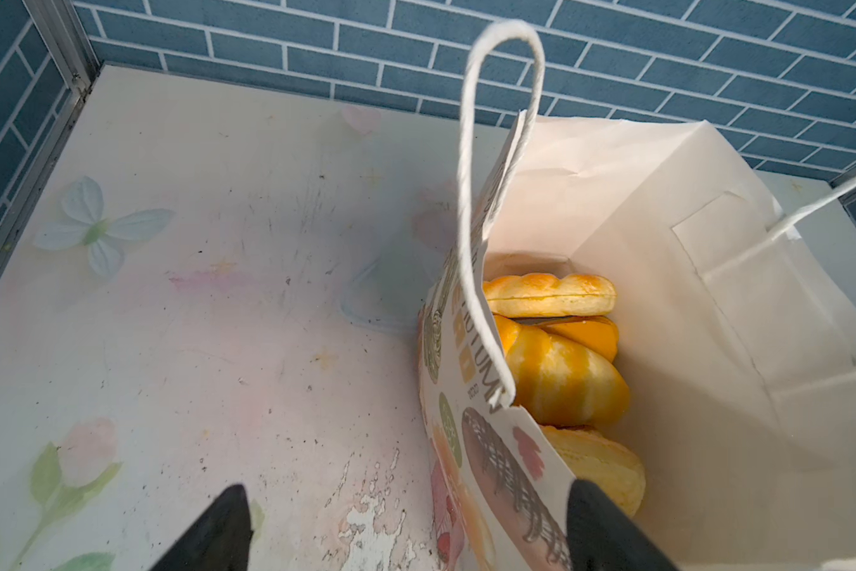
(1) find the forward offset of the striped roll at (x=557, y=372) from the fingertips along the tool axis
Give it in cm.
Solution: 12.9
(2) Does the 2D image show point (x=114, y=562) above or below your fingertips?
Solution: Below.
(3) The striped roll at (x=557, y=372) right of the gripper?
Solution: Yes.
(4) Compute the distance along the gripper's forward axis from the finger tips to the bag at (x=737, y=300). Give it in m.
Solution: 0.120
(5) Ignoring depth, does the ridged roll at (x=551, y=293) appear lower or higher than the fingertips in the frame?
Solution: Higher.
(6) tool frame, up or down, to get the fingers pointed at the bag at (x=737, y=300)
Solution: down
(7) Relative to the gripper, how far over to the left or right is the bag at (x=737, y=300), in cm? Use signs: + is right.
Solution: 17.0
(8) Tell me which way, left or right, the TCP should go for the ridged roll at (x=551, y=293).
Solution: right
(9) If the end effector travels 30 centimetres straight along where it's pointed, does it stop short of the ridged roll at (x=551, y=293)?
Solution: No.
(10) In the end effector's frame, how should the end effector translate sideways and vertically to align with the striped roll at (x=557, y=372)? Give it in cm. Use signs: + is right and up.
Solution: (9.0, -7.9)
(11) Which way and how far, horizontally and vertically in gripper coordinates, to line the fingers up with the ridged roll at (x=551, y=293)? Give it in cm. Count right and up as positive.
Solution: (9.7, -5.7)
